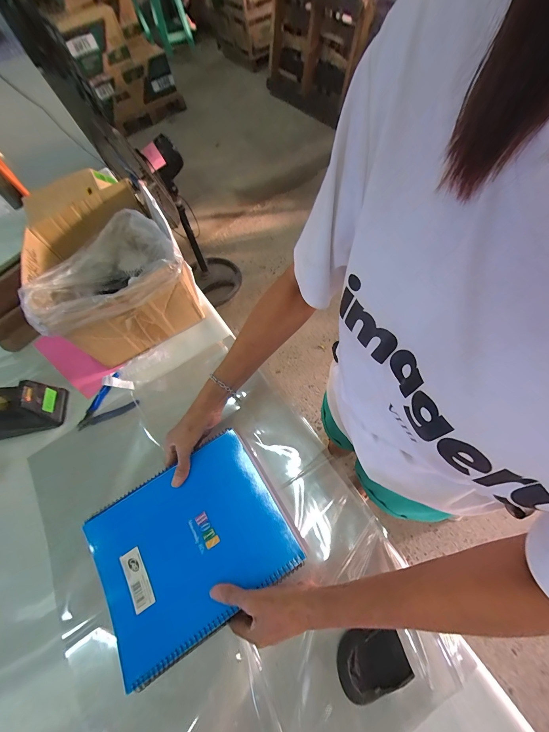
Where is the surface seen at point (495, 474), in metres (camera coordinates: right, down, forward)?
(0.167, 0.082, 0.214)

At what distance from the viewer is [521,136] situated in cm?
13.5

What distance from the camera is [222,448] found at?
435 millimetres

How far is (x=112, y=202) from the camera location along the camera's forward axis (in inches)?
23.47

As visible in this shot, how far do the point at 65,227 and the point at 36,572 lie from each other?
2.058 ft

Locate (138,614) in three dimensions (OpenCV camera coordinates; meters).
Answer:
(-0.171, 0.312, 0.356)

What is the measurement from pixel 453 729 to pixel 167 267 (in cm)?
71.0

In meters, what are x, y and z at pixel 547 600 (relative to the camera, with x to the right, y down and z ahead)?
(0.226, 0.194, 0.234)

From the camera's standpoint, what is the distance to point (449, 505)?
36.3 centimetres

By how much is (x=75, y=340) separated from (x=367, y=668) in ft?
2.082

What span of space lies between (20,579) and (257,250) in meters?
1.664

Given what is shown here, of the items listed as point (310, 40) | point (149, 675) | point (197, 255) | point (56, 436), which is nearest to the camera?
point (149, 675)

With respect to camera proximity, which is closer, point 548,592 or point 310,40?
point 548,592

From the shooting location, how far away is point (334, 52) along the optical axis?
1.756 metres

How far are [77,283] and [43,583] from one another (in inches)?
19.90

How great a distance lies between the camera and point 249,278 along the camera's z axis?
65.20 inches

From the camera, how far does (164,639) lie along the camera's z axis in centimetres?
33.8

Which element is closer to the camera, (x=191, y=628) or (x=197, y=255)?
(x=191, y=628)

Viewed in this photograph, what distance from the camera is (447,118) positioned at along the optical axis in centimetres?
16.6

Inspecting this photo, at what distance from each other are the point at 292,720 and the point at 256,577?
0.158m

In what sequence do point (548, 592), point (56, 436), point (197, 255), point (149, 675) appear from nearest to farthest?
point (548, 592) < point (149, 675) < point (56, 436) < point (197, 255)

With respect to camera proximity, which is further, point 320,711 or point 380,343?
point 320,711

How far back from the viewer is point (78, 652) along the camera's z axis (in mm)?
407
